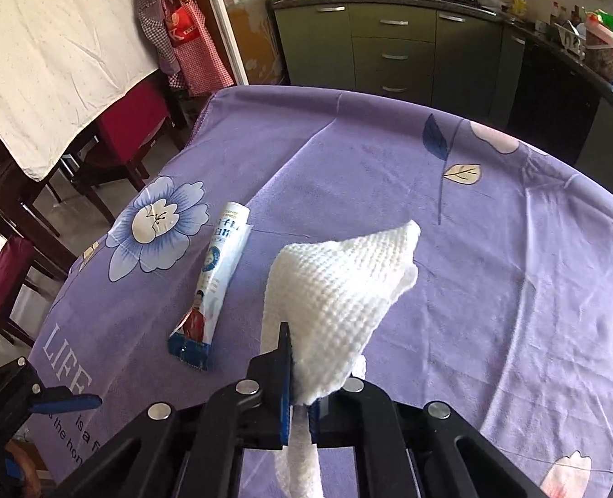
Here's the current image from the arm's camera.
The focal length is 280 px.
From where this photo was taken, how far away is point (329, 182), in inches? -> Depth: 10.2 in.
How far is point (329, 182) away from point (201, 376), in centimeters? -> I'd say 19.9 cm.
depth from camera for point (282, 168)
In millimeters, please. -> 277 mm from the camera.
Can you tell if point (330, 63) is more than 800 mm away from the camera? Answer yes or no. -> yes
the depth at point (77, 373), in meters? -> About 0.177 m from the camera.
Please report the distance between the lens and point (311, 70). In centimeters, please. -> It's 143.3 cm away.
